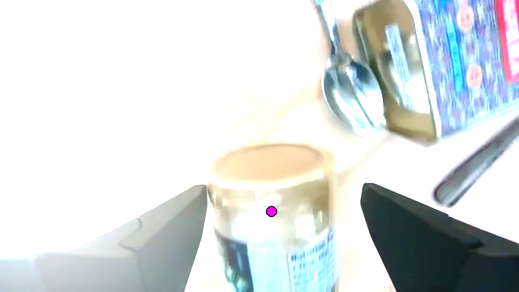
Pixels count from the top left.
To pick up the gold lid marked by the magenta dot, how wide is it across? around 2.0 inches
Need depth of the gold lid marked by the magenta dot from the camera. around 3.7 inches
